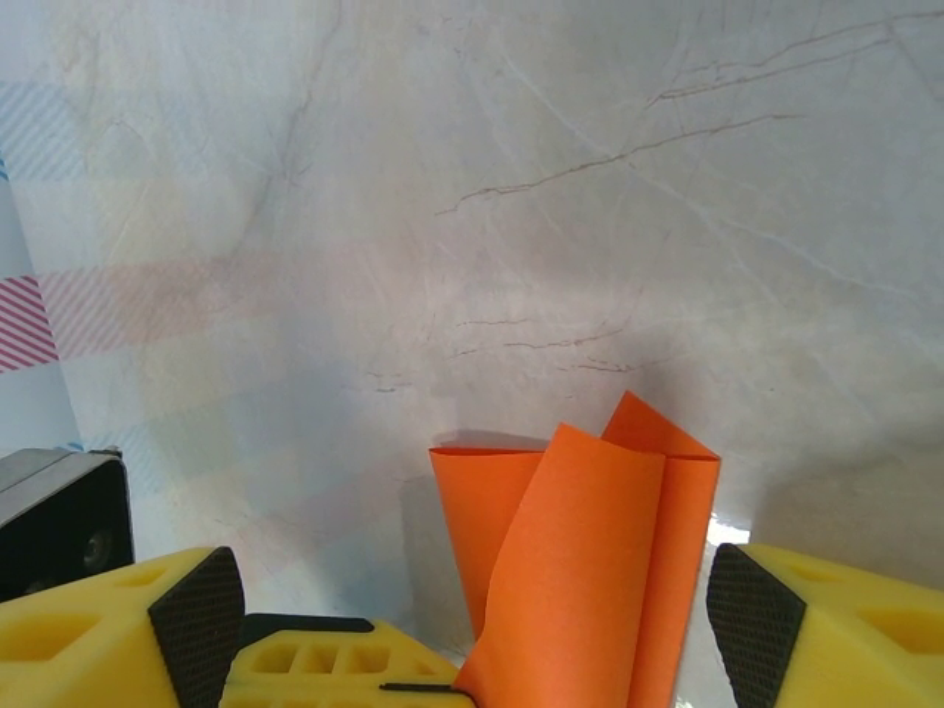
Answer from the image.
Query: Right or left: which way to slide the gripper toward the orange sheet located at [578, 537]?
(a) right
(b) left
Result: (a)
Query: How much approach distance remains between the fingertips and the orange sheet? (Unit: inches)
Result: 0.3 inches
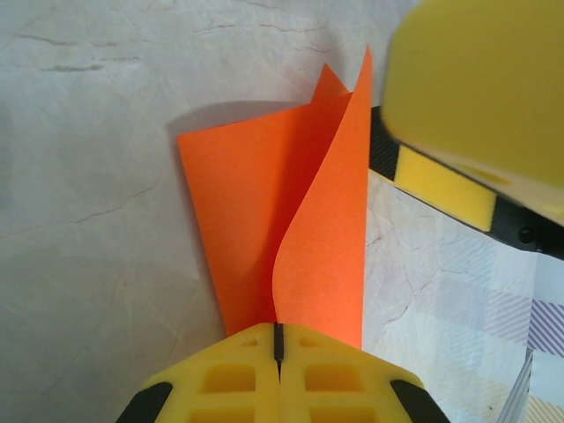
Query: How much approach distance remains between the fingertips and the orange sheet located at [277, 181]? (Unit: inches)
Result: 0.7 inches
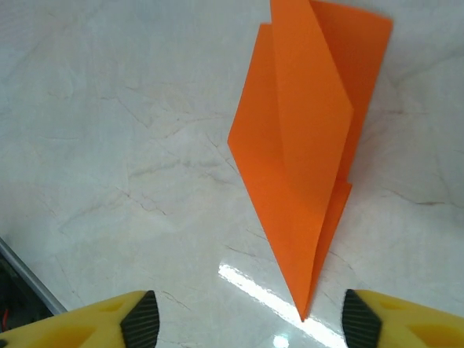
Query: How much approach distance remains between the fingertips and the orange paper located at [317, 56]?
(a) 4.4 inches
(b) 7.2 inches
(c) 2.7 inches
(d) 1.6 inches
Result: (a)
